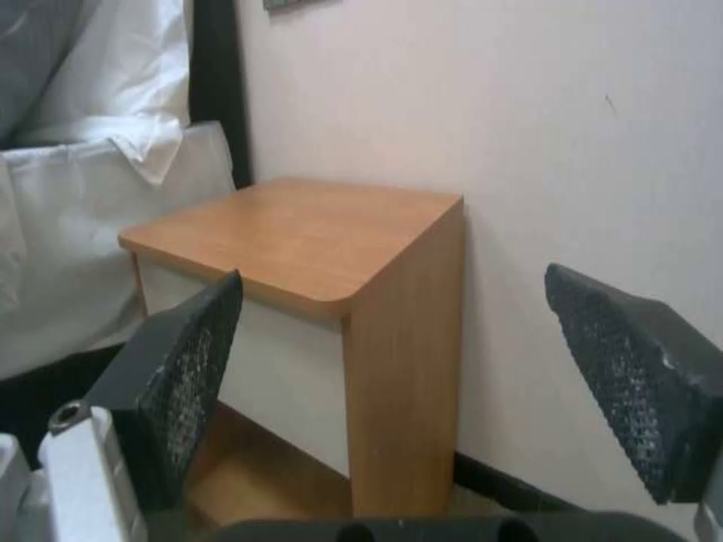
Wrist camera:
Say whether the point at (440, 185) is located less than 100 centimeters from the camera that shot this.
Yes.
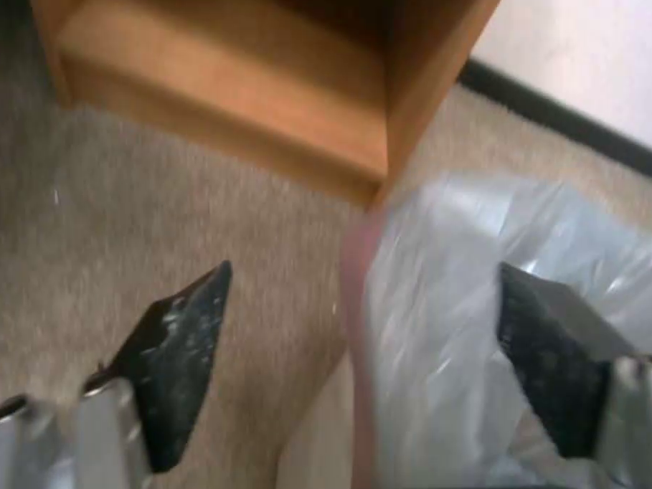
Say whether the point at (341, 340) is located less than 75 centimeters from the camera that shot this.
Yes.
